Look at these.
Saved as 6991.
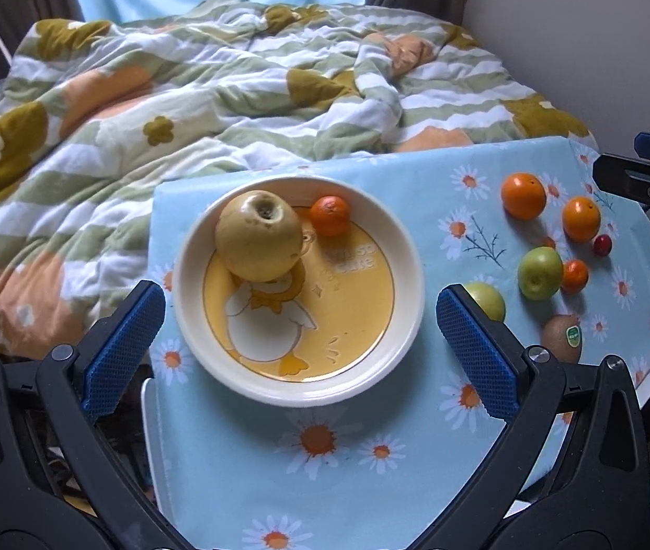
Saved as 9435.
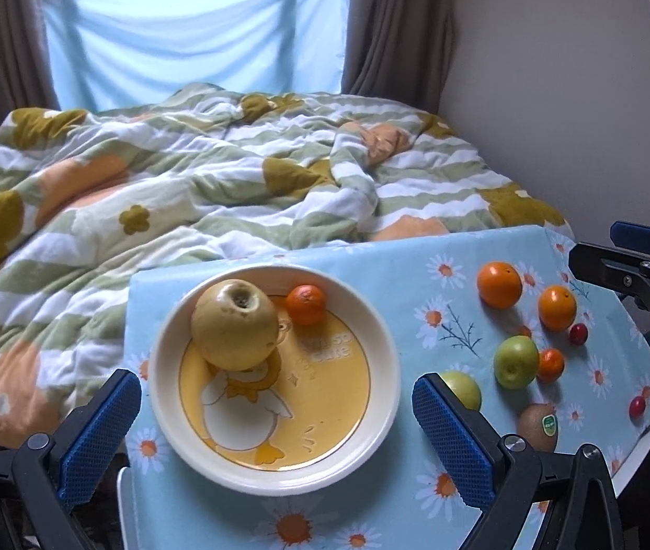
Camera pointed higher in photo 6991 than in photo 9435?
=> No
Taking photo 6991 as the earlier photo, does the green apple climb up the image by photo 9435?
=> No
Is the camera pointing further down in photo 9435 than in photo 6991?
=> No
